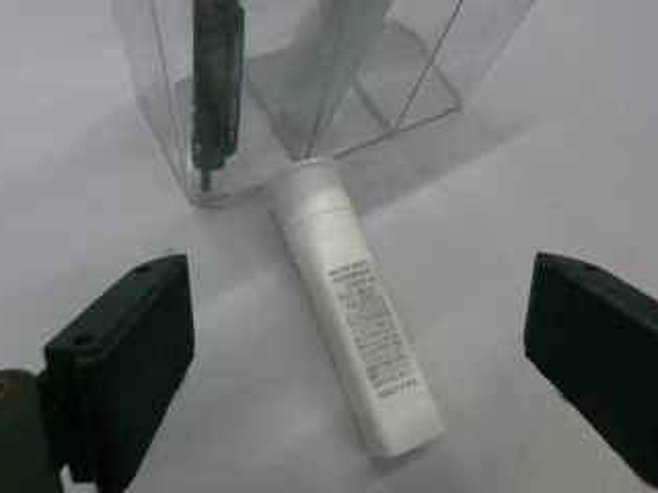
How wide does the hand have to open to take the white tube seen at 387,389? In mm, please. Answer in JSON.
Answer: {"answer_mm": 20}
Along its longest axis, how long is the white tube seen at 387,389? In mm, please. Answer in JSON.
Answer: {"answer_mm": 88}
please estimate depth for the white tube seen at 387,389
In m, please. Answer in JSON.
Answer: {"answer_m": 0.121}
